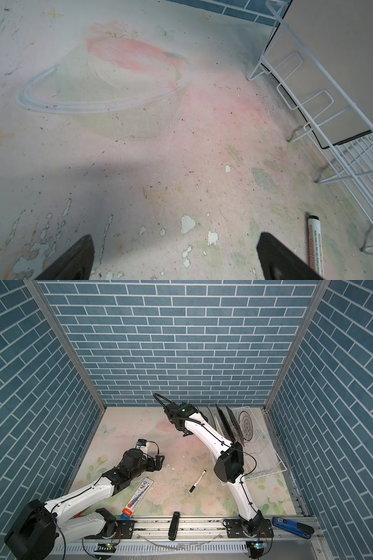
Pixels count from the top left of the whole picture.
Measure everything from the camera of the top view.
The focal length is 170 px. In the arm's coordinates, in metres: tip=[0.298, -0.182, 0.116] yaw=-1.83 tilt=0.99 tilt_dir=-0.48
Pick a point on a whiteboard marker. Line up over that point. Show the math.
Whiteboard marker: pixel (315, 241)
Where the gripper would land: (142, 241)
Error right in the image ≈ 0.244 m
Error up in the image ≈ -0.002 m
Image right, in the arm's axes = (cos(yaw), sin(yaw)) = (cos(-1.83), sin(-1.83)) = (-0.256, -0.967)
Image up, in the arm's axes = (-sin(yaw), cos(yaw)) = (0.967, -0.256)
Move = error right × image right + error up × image up = 0.244 × (-0.256, -0.967) + (-0.002) × (0.967, -0.256) = (-0.064, -0.235) m
Goal = tip + move = (0.298, -0.182) + (-0.064, -0.235) = (0.234, -0.417) m
Distance to move = √((-0.064)² + (-0.235)²) = 0.244 m
Lined up to begin with (within 0.02 m)? 0.244 ≥ 0.02, so no
